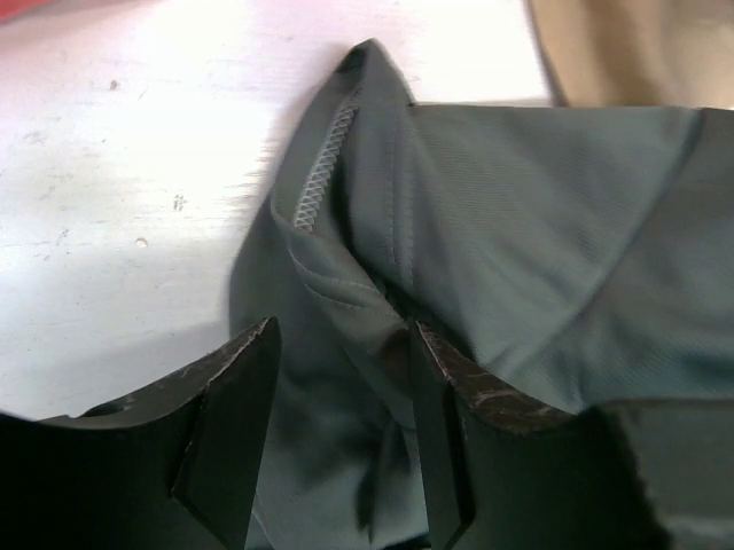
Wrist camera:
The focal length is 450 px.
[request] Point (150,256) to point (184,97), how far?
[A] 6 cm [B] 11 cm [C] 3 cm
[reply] A
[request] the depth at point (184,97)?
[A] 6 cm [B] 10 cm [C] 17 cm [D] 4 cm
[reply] C
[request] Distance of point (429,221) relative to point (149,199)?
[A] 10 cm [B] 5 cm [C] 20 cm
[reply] A
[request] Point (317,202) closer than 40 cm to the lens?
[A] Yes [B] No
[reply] A
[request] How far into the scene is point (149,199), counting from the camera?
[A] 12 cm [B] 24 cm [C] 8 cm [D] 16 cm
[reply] D
